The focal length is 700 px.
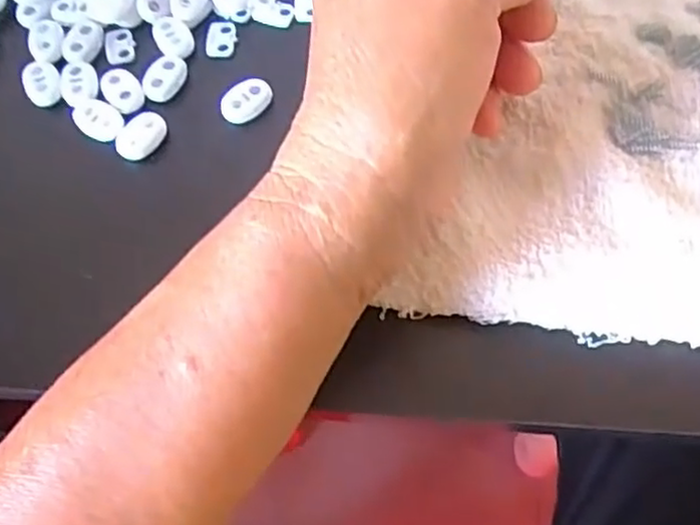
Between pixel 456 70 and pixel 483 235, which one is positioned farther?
pixel 483 235

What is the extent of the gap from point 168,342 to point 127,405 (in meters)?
0.02

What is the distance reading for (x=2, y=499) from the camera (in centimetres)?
18.8

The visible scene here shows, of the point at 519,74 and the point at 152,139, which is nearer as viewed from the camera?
the point at 519,74

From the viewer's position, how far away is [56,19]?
12.48 inches

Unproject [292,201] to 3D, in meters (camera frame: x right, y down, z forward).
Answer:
(-0.016, -0.017, 0.191)

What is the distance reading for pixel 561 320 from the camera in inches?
9.50

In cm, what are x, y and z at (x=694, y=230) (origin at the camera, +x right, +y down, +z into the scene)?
(11.7, -1.1, 23.8)

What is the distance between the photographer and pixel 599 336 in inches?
9.46

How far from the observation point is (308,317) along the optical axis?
0.20 meters

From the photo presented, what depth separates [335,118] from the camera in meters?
0.19

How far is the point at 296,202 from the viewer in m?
0.19

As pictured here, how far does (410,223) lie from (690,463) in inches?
12.57

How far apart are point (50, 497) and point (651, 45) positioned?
0.27 metres

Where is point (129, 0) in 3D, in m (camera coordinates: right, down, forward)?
(-0.099, -0.118, 0.316)

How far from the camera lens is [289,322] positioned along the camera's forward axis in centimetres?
19.1

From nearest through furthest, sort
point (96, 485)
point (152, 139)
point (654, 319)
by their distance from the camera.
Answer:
point (96, 485) < point (654, 319) < point (152, 139)

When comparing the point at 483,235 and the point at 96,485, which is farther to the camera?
the point at 483,235

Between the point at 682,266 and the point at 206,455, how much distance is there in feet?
0.54

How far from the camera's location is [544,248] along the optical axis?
9.51 inches

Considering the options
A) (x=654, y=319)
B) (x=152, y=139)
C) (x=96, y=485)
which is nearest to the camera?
(x=96, y=485)

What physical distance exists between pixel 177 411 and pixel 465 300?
10.4 cm

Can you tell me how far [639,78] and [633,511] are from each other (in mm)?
280
